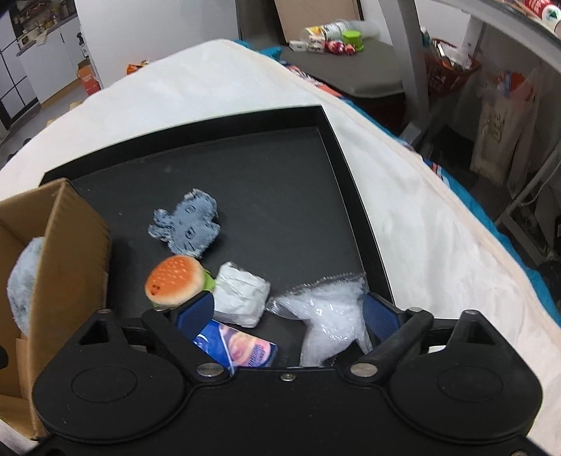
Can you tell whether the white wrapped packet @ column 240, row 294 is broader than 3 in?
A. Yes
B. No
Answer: B.
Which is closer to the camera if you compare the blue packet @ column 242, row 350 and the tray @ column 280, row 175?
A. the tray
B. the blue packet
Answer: B.
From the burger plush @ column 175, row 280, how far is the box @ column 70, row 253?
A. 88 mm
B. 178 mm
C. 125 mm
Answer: A.
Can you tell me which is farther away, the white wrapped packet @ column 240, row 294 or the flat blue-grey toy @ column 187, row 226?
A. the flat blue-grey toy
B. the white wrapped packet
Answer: A.
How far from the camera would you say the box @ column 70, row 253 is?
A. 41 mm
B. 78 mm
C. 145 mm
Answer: C.
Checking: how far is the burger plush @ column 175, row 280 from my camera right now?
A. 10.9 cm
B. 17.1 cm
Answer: B.
